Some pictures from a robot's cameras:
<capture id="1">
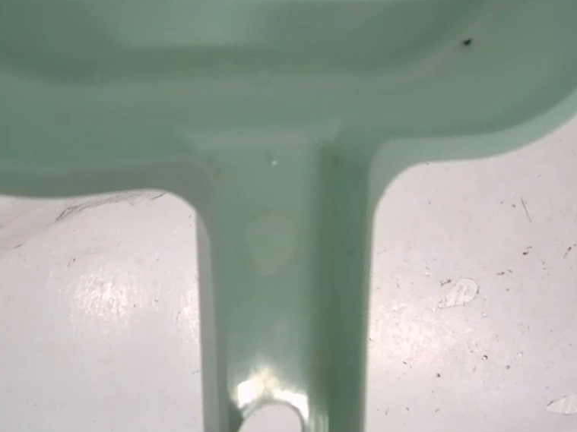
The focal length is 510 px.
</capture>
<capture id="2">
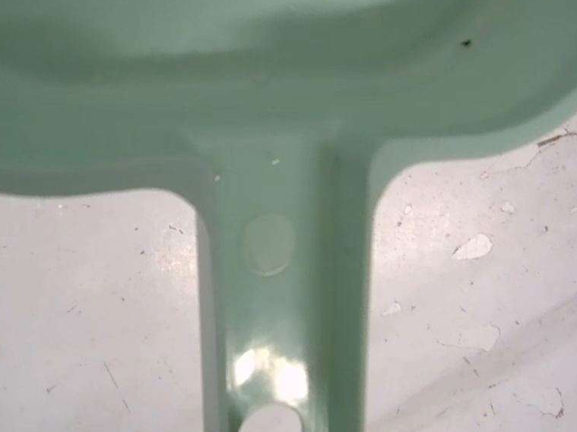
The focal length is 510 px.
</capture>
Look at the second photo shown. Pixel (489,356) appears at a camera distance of 278 millimetres.
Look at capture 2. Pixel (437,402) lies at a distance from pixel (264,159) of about 236 millimetres.
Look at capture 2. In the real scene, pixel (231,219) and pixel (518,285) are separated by 222 millimetres, point to point.
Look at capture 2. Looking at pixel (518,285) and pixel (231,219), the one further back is pixel (518,285).
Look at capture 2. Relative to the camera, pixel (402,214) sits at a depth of 242 millimetres.
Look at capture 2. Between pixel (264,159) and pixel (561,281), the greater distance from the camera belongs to pixel (561,281).
